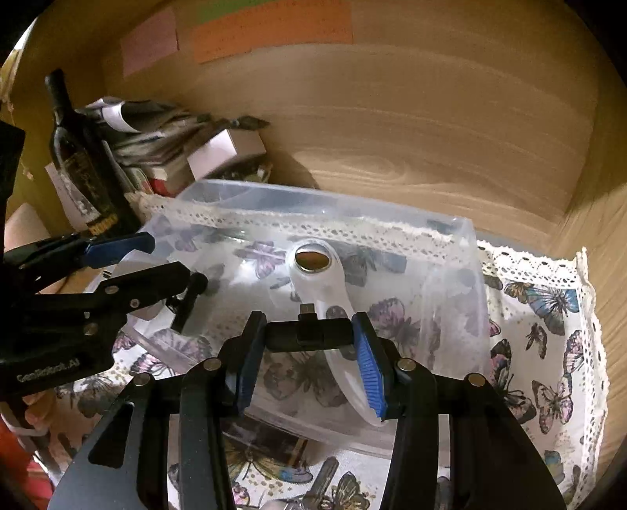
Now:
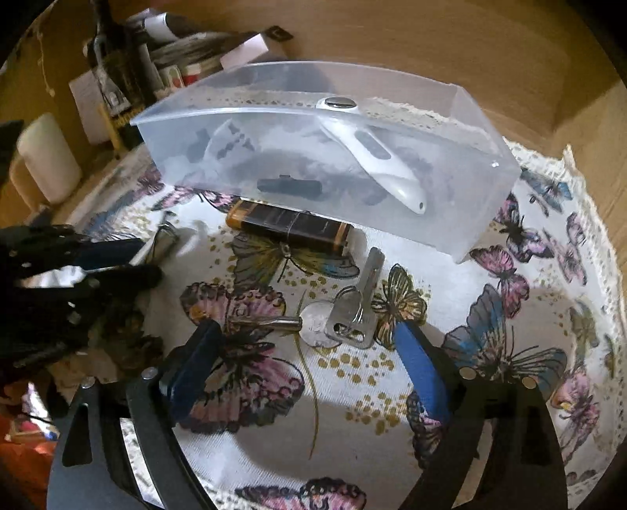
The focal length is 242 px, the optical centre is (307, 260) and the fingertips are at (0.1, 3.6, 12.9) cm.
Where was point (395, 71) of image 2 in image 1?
[385, 203]
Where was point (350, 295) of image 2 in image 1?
[302, 497]
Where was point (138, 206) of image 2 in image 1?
[117, 362]
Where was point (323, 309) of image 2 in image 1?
[279, 505]
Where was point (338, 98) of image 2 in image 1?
[311, 246]
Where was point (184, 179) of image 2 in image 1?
[155, 337]
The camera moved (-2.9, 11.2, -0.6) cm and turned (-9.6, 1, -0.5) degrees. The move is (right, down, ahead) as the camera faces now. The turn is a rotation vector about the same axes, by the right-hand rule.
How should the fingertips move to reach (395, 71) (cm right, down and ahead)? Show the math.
Match in image 1: (385, 203)
Lens distortion: too large to triangulate
Depth by eye ≈ 16.9 cm
Right of the camera ≈ 8.4 cm
Down from the camera ≈ -18.1 cm
From the fingertips = (right, down, depth) - fingertips = (8.4, -18.1, 16.9) - (0.1, 3.6, 12.9) = (8.3, -21.7, 4.0) cm
Between the fingers? no
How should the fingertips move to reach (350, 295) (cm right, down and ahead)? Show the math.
Match in image 1: (302, 497)
Lens distortion: too large to triangulate
Depth by eye ≈ 12.6 cm
Right of the camera = (x - centre x) · depth / focal length = (350 - 307) · 12.6 / 242 = 2.2 cm
Down from the camera = (y - centre y) · depth / focal length = (295 - 260) · 12.6 / 242 = 1.8 cm
From the fingertips = (right, down, depth) - fingertips = (2.2, 1.8, 12.6) - (0.1, 3.6, 12.9) = (2.1, -1.8, -0.3) cm
Between the fingers? maybe
